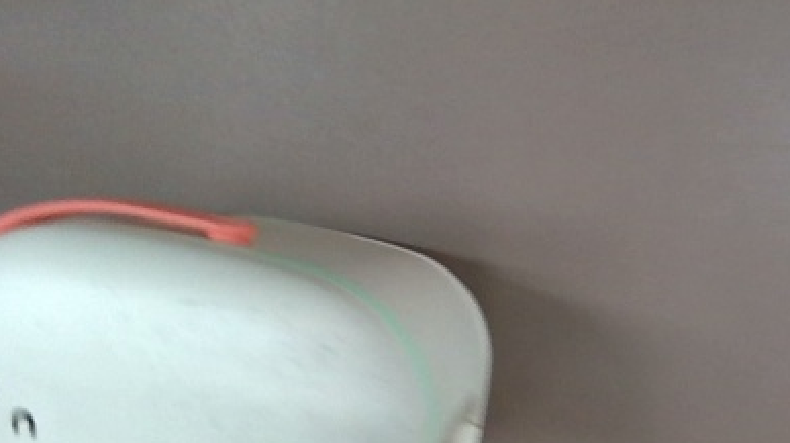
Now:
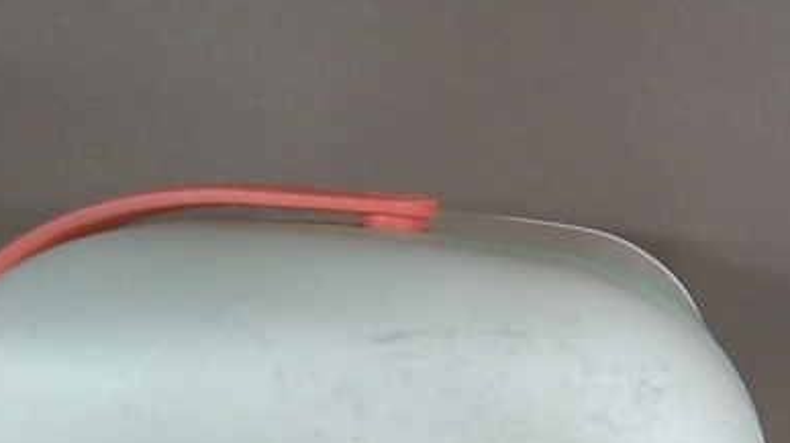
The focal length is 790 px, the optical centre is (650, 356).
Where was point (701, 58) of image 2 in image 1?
[512, 136]
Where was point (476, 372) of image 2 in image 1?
[229, 325]
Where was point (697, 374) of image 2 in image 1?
[358, 342]
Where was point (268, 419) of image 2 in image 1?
[113, 336]
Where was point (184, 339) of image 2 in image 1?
[74, 288]
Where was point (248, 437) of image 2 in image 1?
[101, 345]
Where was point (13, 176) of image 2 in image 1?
[17, 160]
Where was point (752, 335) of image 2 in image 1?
[536, 340]
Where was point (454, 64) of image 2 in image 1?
[337, 120]
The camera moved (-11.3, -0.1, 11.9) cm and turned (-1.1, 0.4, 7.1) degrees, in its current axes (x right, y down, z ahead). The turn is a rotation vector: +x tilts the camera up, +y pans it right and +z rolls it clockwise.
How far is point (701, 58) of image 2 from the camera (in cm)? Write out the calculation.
Same point in image 1: (512, 136)
Lens distortion: small
Corrected for the turn = (512, 136) rotated by (1.1, -0.4, -7.1) degrees = (478, 139)
Shift in x = 478 - 701 = -223 px
Pixels from centre = 478 - 650 = -172 px
Depth = (focal length * move right - pixels from centre * move ahead) / shift = (790 * (-11.3) - (-172) * 11.9) / (-223) = (-8927 - (-2046.8)) / (-223) = -6880.2 / (-223) = 30.9 cm
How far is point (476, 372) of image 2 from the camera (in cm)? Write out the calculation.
Same point in image 1: (229, 325)
Lens distortion: small
Corrected for the turn = (229, 325) rotated by (1.1, -0.4, -7.1) degrees = (220, 363)
Shift in x = 220 - 476 = -256 px
Pixels from centre = 220 - 650 = -430 px
Depth = (focal length * move right - pixels from centre * move ahead) / shift = (790 * (-11.3) - (-430) * 11.9) / (-256) = (-8927 - (-5117)) / (-256) = -3810 / (-256) = 14.9 cm
